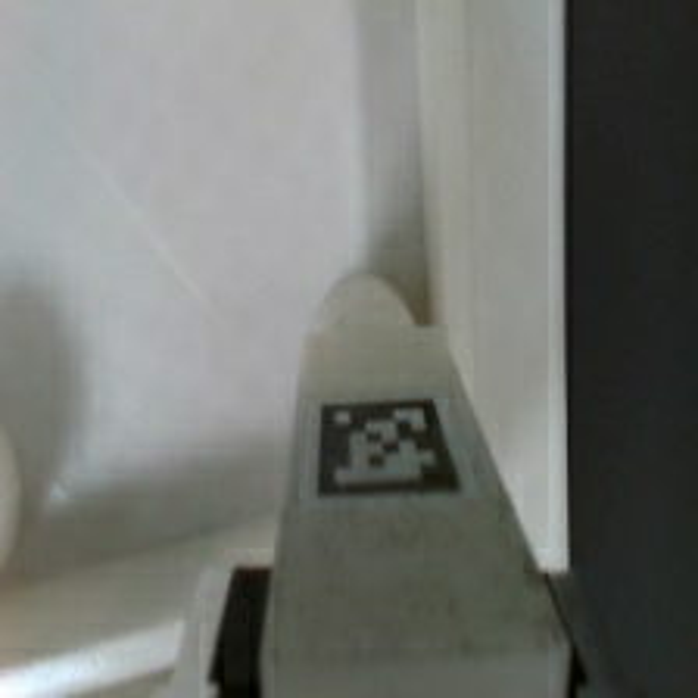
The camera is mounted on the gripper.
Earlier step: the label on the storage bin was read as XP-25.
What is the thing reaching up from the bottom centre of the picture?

It is one of your own gripper's fingers, pale and tapering toward a rounded tip.

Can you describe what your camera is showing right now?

Your pale gripper finger reaches over a plain whitish surface beside a raised white edge, with a dark area along the right side and part of another pale rounded shape at the left edge.

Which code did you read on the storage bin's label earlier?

The code on the storage bin's label was XP-25.

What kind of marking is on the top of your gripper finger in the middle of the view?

It has a square black-and-white marker made of small blocks, like a fiducial tag.

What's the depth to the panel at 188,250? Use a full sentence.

The camera depth at the panel at 188,250 is 13.0 cm.

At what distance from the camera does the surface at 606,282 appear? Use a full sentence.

The estimated depth of the surface at 606,282 from the camera is 14.1 cm.

